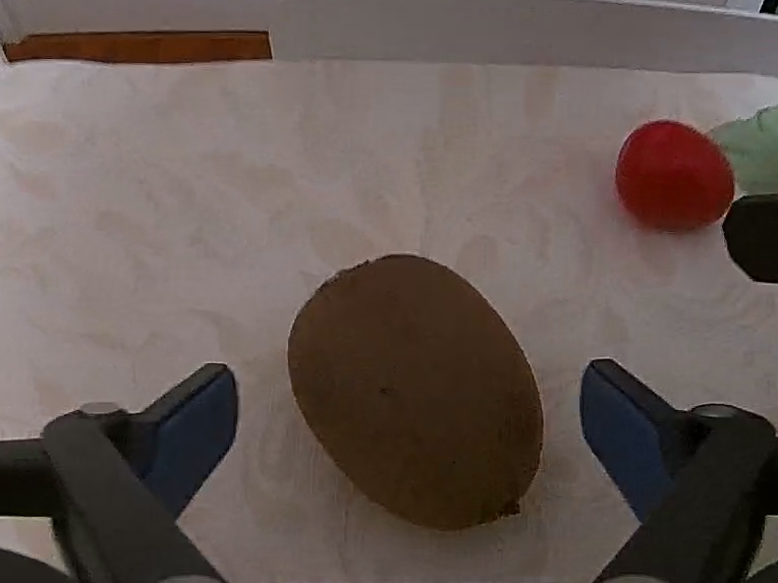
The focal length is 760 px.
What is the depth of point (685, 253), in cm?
21.1
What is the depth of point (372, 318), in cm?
16.1
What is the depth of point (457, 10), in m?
0.225
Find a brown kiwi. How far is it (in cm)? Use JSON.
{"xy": [413, 384], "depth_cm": 15.1}
